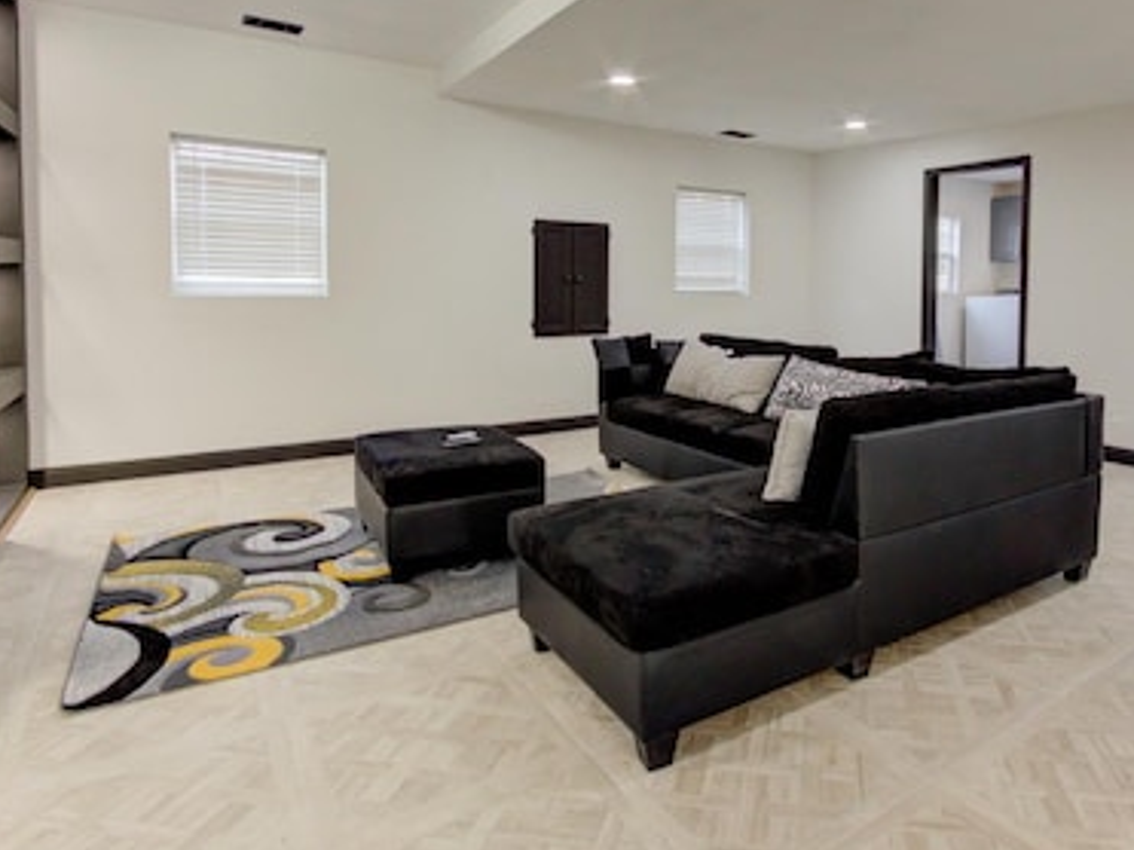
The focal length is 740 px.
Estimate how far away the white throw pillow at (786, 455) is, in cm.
254.7
